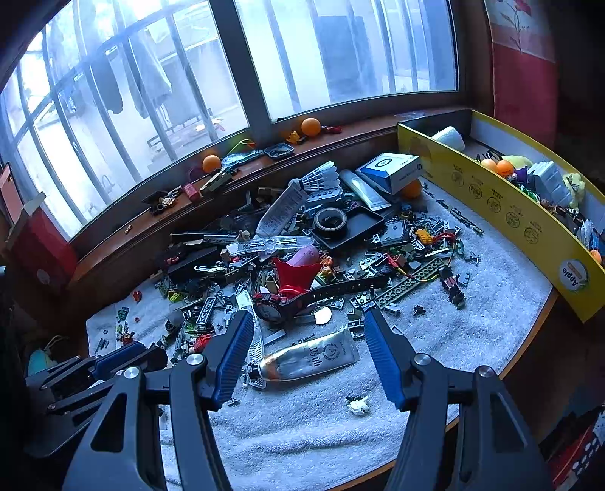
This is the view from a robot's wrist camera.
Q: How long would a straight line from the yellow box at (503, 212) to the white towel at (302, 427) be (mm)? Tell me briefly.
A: Close to 387 millimetres.
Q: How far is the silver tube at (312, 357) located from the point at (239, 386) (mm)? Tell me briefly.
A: roughly 91 millimetres
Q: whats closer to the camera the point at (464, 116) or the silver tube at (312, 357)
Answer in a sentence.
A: The silver tube at (312, 357) is closest.
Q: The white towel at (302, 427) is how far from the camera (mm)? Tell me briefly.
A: 182 millimetres.
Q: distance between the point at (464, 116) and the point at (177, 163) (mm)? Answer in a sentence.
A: My estimate is 716 millimetres.
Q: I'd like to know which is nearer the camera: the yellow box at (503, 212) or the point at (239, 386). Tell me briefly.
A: Should be the point at (239, 386).
